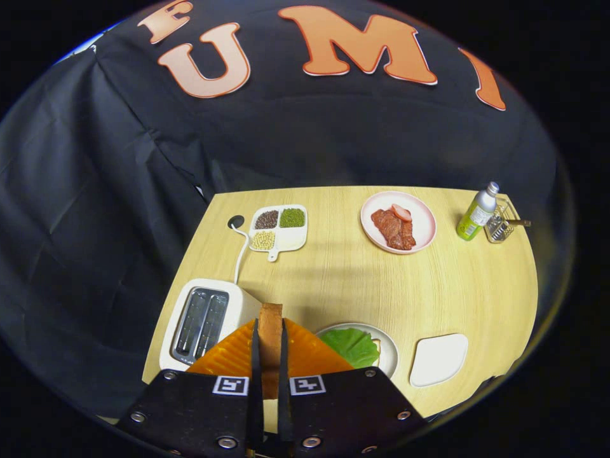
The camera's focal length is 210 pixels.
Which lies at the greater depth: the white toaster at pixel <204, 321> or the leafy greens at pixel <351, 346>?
the leafy greens
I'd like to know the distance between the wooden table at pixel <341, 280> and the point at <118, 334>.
approx. 855 mm
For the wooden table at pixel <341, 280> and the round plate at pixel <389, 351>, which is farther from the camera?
the wooden table
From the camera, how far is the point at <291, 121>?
approx. 587 mm
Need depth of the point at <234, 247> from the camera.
approx. 557 mm
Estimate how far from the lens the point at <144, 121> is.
approx. 580 mm
